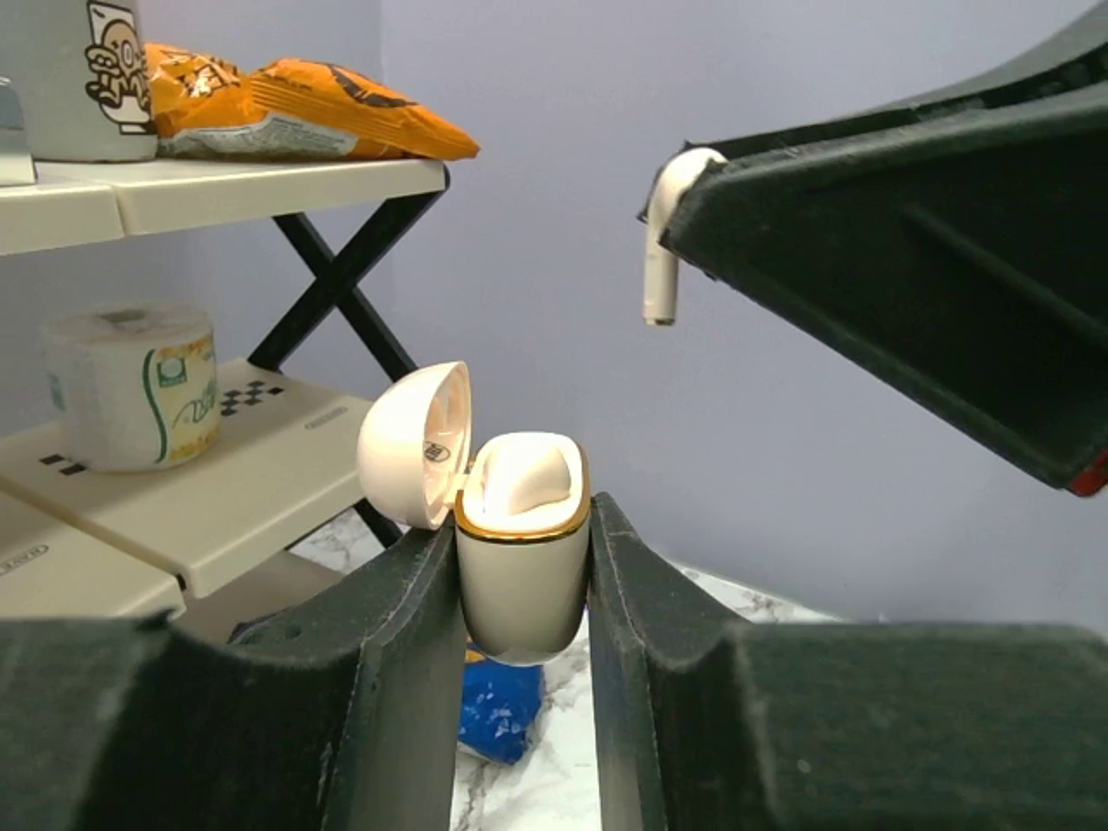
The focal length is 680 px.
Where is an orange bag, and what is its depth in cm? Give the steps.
Location: (298, 108)
Edge pixels: (308, 156), (315, 63)
Size in the image = sqrt((315 - 308)^2 + (156 - 63)^2) = 93 px
Physical size: about 5.0 cm
Depth = focal length * physical size / size in the image = 680 * 5.0 / 93 = 36.6 cm
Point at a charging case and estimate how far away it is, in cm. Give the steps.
Location: (521, 501)
Edge pixels: (403, 379), (581, 616)
Size in the image = sqrt((581 - 403)^2 + (616 - 379)^2) = 296 px
Physical size: about 5.1 cm
Depth = focal length * physical size / size in the image = 680 * 5.1 / 296 = 11.7 cm
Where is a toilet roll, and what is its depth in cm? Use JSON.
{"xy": [128, 367], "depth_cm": 43.3}
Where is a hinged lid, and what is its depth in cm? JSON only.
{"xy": [412, 442], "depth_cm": 10.3}
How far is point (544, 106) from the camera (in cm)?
70.9
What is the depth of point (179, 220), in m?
0.31
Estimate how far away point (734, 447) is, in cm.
75.0
